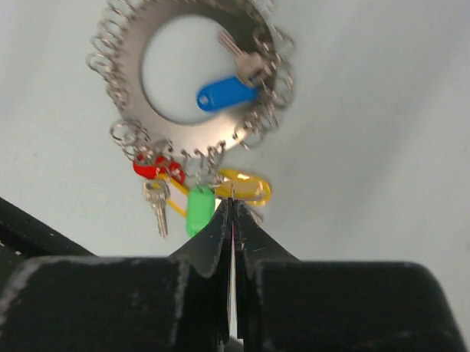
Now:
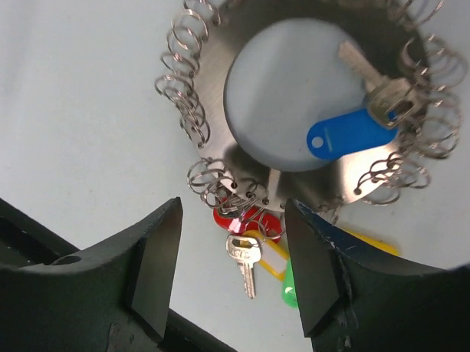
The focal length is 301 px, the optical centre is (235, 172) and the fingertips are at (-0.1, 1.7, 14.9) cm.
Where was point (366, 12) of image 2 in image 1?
[231, 10]
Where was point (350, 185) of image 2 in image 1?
[229, 132]
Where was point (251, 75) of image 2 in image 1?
[159, 55]
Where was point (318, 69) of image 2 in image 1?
[204, 50]
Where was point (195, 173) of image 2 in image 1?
[115, 128]
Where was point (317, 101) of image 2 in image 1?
[204, 72]
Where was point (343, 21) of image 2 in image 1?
[218, 17]
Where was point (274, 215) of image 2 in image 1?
[177, 161]
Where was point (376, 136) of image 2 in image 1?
[243, 93]
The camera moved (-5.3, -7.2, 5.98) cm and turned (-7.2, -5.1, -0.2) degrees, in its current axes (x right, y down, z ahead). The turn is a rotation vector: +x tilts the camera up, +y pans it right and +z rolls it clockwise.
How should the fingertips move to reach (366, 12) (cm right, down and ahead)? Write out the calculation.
Match in image 1: (231, 10)
Lens distortion: small
With the camera's turn undone = (231, 10) rotated by (7.2, 5.1, 0.2) degrees = (259, -43)
Disparity in x = 259 - 366 = -107 px
Pixels from centre = 259 - 235 = 24 px
Depth = (focal length * move right - pixels from centre * move ahead) / disparity = (301 * (-5.3) - 24 * 5.98) / (-107) = (-1595.3 - 143.52) / (-107) = -1738.82 / (-107) = 16.3 cm
Right of the camera: about 7.2 cm
Down from the camera: about -8.8 cm
Offset = (right, down, depth) - fingertips = (7.2, -8.8, 16.3) - (-0.1, 1.7, 14.9) = (7.3, -10.5, 1.4) cm
If I closed now, would that point be between the fingertips? no
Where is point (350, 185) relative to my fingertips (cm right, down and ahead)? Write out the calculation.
Match in image 1: (229, 132)
Lens distortion: small
With the camera's turn undone = (229, 132) rotated by (7.2, 5.1, 0.2) degrees = (256, 93)
Disparity in x = 256 - 350 = -94 px
Pixels from centre = 256 - 235 = 21 px
Depth = (focal length * move right - pixels from centre * move ahead) / disparity = (301 * (-5.3) - 21 * 5.98) / (-94) = (-1595.3 - 125.58) / (-94) = -1720.88 / (-94) = 18.3 cm
Right of the camera = (x - centre x) * depth / focal length = (350 - 235) * 18.3 / 301 = 7.0 cm
Down from the camera = (y - centre y) * depth / focal length = (185 - 172) * 18.3 / 301 = 0.8 cm
Offset = (right, down, depth) - fingertips = (7.0, 0.8, 18.3) - (-0.1, 1.7, 14.9) = (7.1, -0.9, 3.4) cm
If I closed now, would that point be between the fingertips? no
